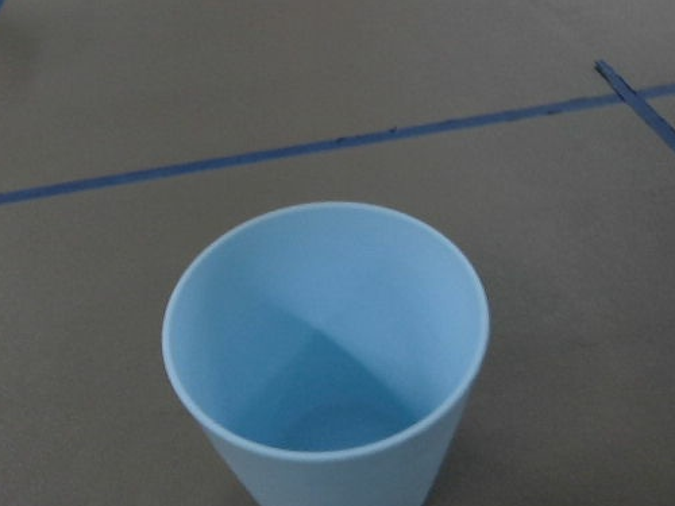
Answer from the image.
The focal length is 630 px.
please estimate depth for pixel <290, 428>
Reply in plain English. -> 21.2 cm from the camera.
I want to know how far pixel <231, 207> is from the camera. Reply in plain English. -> The depth is 30.4 cm.
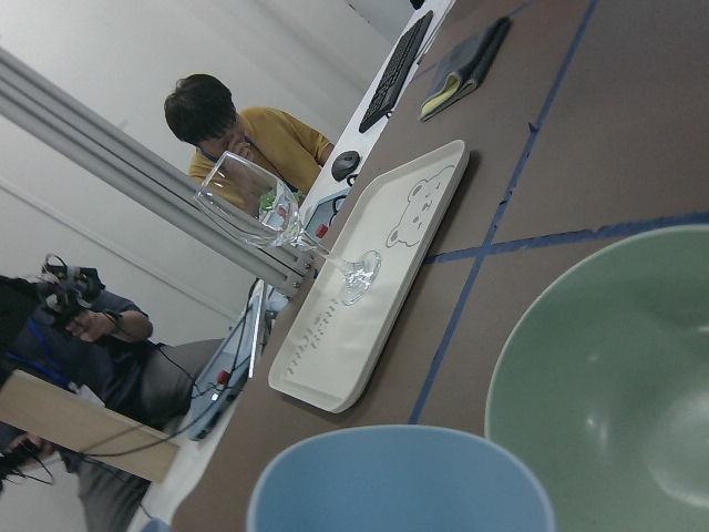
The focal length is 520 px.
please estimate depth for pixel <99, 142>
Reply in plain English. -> 66.5 cm from the camera.
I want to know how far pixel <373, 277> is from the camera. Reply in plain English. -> The depth is 58.6 cm.
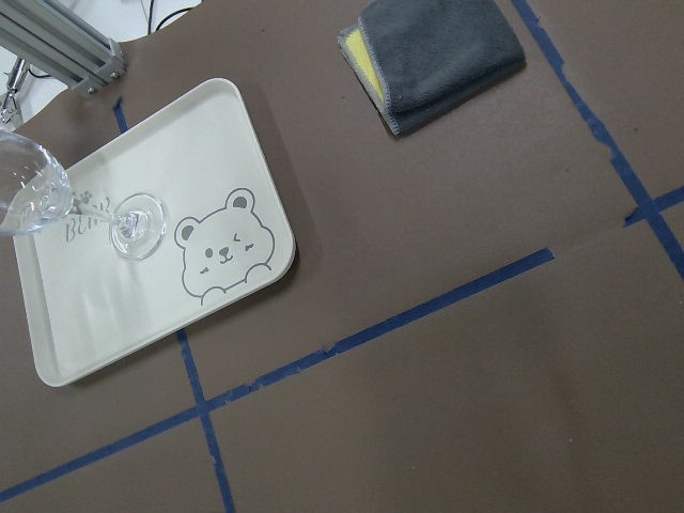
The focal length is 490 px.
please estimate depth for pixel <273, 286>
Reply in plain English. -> 44.0 cm from the camera.
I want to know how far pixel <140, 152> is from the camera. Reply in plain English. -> The depth is 52.2 cm.
